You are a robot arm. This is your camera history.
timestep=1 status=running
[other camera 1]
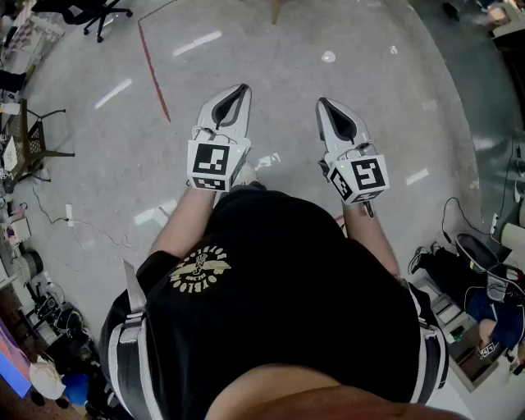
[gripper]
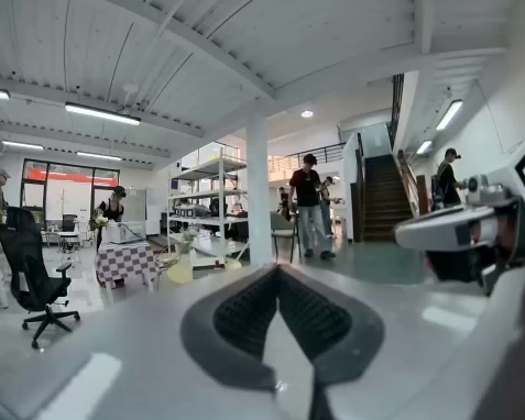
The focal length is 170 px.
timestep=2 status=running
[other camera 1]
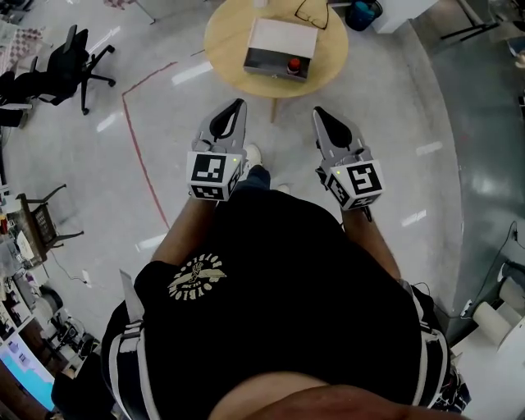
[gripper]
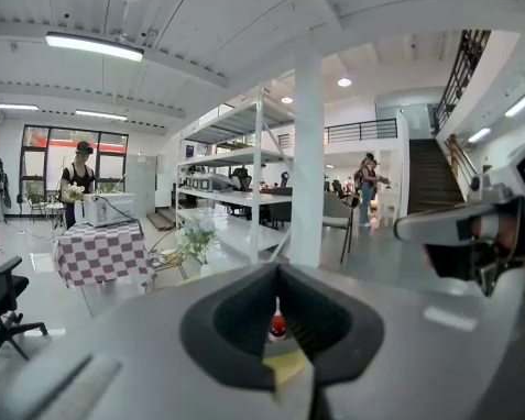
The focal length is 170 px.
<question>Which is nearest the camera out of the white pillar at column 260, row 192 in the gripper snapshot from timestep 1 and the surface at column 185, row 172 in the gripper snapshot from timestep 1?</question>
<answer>white pillar at column 260, row 192 in the gripper snapshot from timestep 1</answer>
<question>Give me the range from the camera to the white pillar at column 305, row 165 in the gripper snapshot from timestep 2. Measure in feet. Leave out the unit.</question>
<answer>4.7</answer>
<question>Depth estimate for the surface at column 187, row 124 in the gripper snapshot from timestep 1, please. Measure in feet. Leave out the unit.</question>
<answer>9.7</answer>
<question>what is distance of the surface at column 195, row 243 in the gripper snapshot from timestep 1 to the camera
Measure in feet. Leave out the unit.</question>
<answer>8.9</answer>
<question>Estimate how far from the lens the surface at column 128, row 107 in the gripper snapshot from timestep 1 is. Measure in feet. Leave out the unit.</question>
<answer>6.7</answer>
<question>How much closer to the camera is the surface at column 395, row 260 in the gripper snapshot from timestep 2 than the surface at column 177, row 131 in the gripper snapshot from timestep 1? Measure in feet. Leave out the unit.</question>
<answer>3.6</answer>
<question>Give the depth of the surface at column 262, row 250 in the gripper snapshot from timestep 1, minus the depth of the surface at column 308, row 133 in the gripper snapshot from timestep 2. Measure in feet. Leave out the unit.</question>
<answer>3.2</answer>
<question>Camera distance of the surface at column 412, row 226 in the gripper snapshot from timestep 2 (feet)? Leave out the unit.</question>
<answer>0.4</answer>
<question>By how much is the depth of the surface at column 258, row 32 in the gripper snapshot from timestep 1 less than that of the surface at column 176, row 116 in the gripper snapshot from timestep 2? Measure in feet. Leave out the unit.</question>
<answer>7.6</answer>
